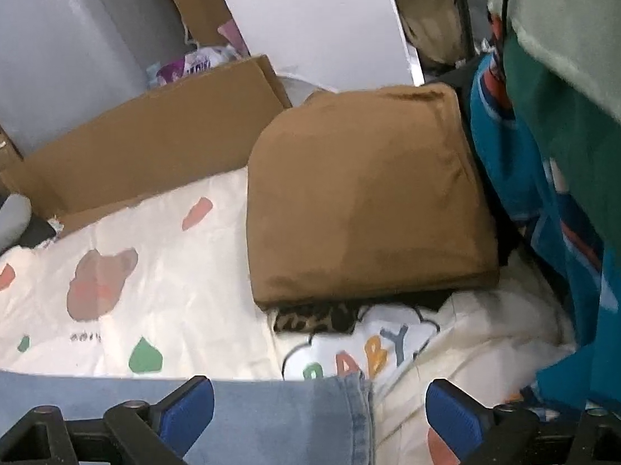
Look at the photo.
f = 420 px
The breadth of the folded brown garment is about 27.5 cm.
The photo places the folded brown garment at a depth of 44.0 cm.
